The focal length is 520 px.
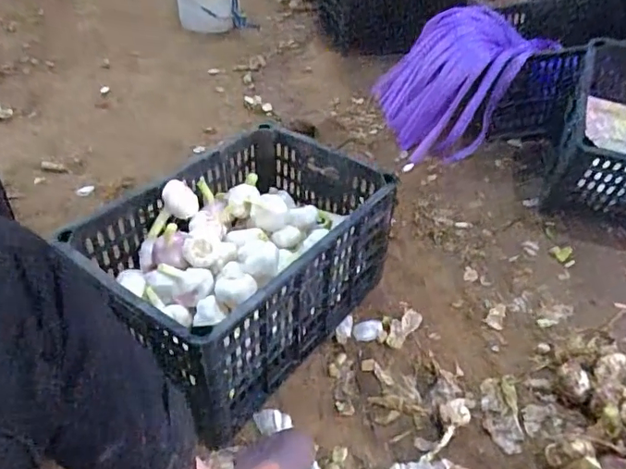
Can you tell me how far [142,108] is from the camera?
162.0cm

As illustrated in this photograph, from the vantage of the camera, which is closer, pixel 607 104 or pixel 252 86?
pixel 607 104

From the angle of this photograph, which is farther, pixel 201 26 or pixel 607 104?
pixel 201 26

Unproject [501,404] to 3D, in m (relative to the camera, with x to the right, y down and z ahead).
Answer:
(0.281, 0.253, 0.773)

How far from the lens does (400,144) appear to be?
54.17 inches

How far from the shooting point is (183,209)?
31.78 inches

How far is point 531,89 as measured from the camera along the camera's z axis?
46.99 inches

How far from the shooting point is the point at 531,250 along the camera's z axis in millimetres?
1033

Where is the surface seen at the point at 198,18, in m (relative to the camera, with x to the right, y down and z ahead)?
(-0.460, -0.864, 2.076)

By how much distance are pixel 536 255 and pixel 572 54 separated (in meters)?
0.483

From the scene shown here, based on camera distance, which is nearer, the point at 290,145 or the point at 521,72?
the point at 290,145

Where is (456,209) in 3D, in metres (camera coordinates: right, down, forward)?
(0.313, -0.054, 1.132)

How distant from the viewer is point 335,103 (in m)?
1.540

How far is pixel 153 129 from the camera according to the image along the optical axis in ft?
5.053

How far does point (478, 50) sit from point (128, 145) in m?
1.017

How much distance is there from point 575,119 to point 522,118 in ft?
0.464

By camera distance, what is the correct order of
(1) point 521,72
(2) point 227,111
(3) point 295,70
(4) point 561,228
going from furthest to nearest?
(3) point 295,70 > (2) point 227,111 > (1) point 521,72 > (4) point 561,228

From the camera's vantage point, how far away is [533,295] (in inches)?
37.67

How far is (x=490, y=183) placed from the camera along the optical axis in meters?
1.156

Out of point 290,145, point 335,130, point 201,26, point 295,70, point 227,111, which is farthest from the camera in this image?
point 201,26

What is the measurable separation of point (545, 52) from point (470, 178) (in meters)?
0.325

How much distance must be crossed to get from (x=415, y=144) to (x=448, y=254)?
1.248ft

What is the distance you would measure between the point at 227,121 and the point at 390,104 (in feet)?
1.548
